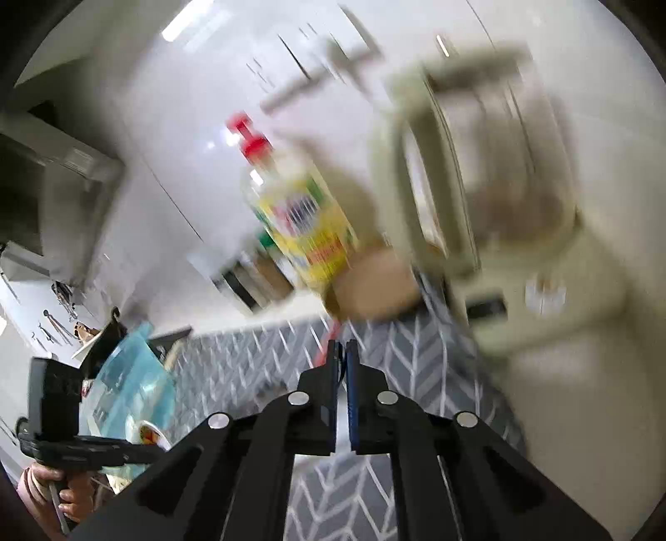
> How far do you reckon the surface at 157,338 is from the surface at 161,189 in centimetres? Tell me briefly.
It's about 49.9 cm.
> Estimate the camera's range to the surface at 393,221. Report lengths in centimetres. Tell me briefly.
Approximately 16.3 cm.
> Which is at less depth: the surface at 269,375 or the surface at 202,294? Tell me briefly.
The surface at 269,375 is closer to the camera.
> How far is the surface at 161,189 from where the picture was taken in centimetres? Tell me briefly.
I'd estimate 40.3 cm.
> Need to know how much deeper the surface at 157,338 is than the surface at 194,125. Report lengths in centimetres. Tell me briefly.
34.4 cm, approximately.
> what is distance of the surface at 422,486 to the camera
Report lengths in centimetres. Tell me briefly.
Depth: 4.3 cm.
